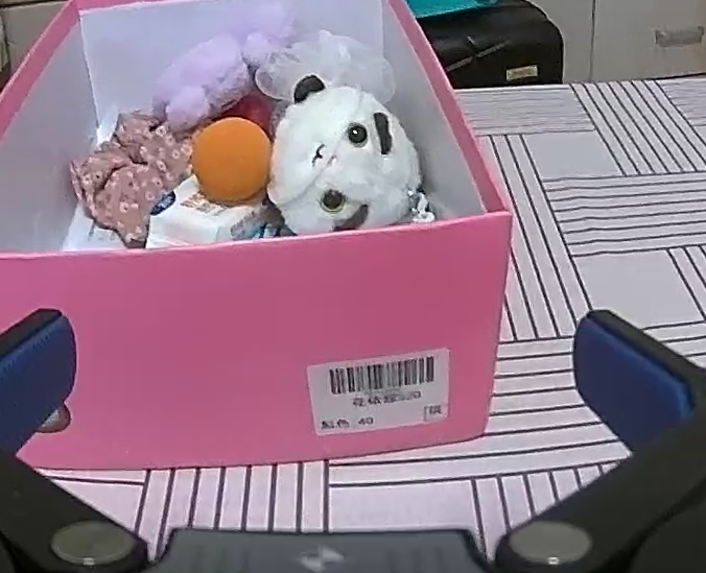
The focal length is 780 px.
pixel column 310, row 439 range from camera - 11.7 inches
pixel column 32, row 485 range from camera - 2.8 inches
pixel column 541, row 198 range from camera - 17.6 inches
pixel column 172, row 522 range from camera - 11.2 inches
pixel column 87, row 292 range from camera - 9.6 inches
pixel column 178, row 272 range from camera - 9.5 inches
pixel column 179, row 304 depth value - 9.8 inches
